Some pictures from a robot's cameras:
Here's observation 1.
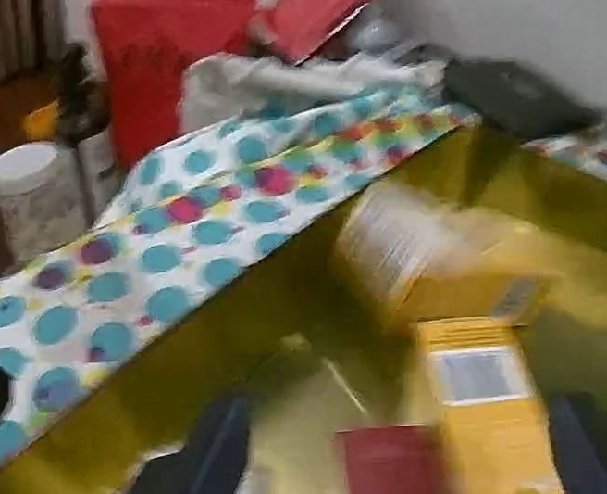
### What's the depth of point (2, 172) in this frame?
477 mm

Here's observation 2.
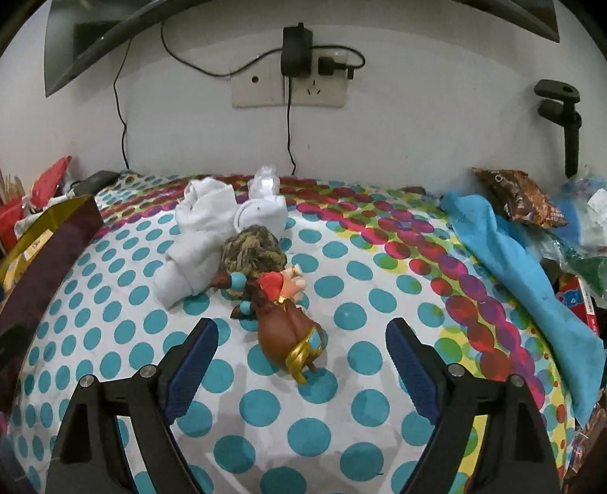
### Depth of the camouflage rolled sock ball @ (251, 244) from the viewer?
156 mm

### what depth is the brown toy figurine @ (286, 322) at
123 mm

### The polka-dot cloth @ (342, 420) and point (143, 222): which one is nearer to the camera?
the polka-dot cloth @ (342, 420)

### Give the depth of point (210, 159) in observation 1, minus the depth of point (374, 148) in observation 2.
81 mm

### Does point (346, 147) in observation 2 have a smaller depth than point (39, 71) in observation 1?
yes

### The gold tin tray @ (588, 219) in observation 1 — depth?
286 mm

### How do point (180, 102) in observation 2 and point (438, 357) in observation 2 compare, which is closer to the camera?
point (438, 357) in observation 2

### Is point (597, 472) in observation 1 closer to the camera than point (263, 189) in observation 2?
yes

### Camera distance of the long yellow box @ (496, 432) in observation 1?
146 mm

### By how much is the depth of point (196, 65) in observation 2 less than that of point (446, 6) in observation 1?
270 mm

